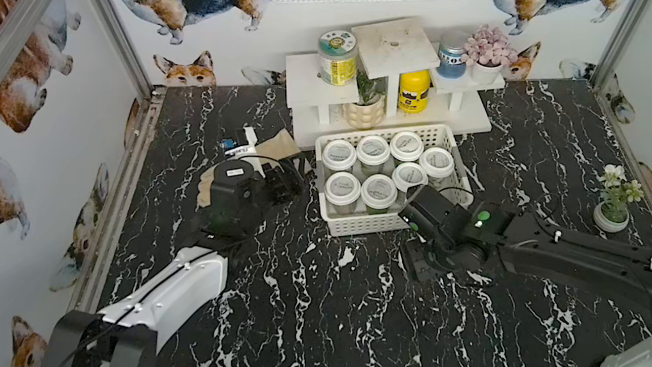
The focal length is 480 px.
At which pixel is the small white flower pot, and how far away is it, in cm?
(611, 214), 94.2 cm
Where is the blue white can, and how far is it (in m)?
(451, 64), 1.001 m
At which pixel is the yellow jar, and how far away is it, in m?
(414, 85), 1.090 m
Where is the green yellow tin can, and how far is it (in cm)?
(338, 48), 96.7 cm
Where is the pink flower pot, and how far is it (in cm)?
(486, 51), 94.3 cm
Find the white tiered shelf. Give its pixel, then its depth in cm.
(399, 86), 108.9 cm
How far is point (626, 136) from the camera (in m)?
1.19
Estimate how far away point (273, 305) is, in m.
0.88
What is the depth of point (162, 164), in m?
1.10
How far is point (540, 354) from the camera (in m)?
0.83
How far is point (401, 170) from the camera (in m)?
0.98
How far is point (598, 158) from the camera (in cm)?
109.8
